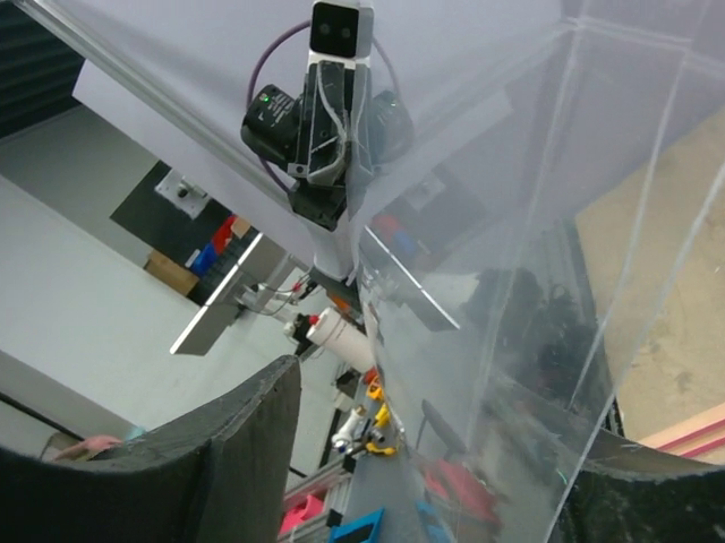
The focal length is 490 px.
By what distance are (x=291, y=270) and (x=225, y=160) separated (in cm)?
57.1

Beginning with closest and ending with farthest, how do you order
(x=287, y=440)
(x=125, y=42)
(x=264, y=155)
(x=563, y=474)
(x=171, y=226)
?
1. (x=563, y=474)
2. (x=287, y=440)
3. (x=264, y=155)
4. (x=125, y=42)
5. (x=171, y=226)

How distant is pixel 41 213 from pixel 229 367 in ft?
4.453

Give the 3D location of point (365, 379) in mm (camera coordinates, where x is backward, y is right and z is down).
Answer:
(-1049, 7, 231)

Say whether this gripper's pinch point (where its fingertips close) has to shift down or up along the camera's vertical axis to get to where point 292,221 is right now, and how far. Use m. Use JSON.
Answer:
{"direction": "up", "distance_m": 0.133}

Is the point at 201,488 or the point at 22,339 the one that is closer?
the point at 201,488

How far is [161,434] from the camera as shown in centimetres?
8.4

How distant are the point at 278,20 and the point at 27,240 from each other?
2.570 m

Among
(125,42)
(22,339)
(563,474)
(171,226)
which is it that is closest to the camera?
(563,474)

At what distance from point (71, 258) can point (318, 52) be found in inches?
111.47

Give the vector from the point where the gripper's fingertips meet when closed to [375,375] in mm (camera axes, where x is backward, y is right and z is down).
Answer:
(-897, 23, 192)

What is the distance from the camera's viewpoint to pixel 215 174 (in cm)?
107.1

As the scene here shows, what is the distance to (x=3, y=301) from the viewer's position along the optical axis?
8.006ft

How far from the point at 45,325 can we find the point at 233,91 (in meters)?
2.237

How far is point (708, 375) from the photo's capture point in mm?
433

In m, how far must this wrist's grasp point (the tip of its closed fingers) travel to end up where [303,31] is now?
0.710

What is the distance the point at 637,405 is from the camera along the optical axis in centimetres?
47.6

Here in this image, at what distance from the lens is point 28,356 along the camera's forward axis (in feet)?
7.758

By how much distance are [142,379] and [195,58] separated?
220.2 centimetres

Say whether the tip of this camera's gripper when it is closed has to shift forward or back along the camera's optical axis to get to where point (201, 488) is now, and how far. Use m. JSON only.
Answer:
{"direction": "back", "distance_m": 0.069}

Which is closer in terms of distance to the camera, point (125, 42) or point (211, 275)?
point (125, 42)

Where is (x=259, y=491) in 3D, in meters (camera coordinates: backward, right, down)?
(-0.114, -0.024, 0.051)

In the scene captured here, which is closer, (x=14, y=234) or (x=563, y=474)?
(x=563, y=474)

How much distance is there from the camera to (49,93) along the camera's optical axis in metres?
3.261

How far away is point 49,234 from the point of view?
2.780m

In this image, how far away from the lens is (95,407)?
2429 mm

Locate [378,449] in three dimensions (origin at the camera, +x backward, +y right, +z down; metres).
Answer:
(-0.843, 0.029, 0.308)
